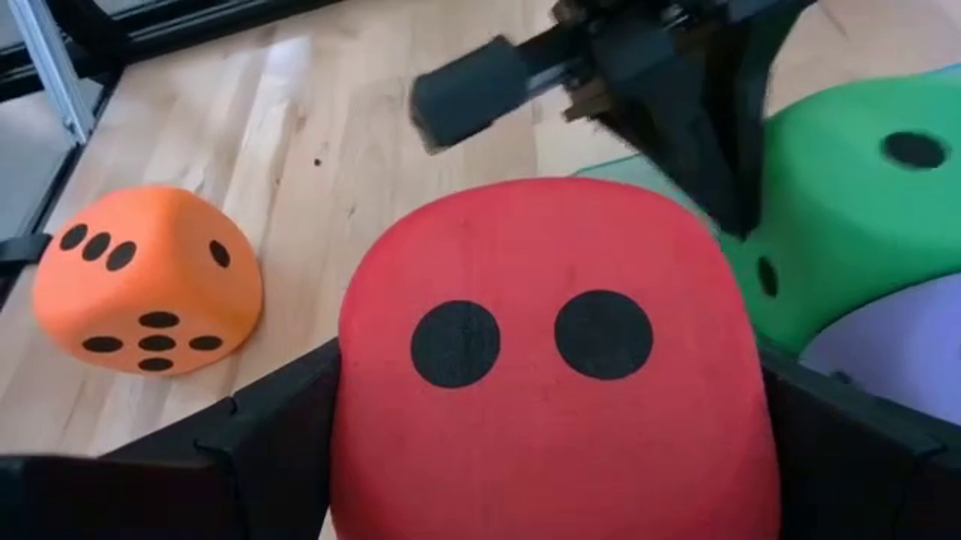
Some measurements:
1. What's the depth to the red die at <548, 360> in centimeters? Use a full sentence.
The distance between the lens and the red die at <548, 360> is 9 cm.
